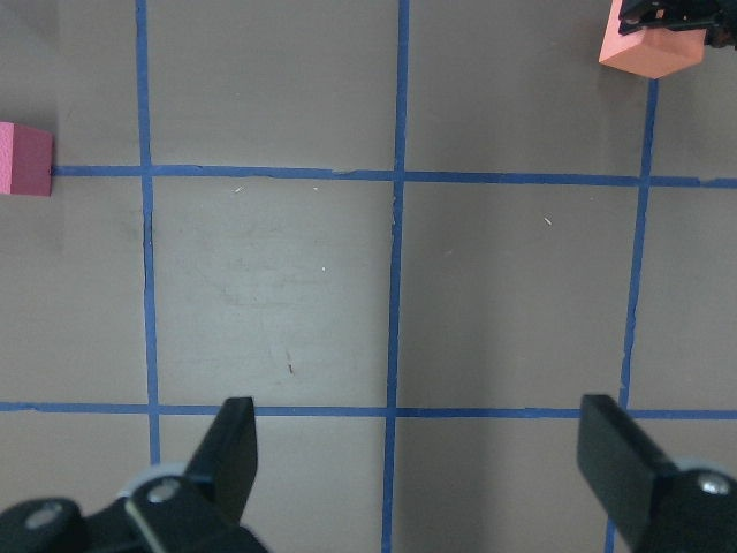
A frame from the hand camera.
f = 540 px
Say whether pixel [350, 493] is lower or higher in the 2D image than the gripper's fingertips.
In the 2D image, pixel [350, 493] appears lower than the gripper's fingertips.
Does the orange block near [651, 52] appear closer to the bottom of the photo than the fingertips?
No.
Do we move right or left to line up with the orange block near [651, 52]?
My answer: right.
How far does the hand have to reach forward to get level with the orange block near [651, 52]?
Something like 328 mm.
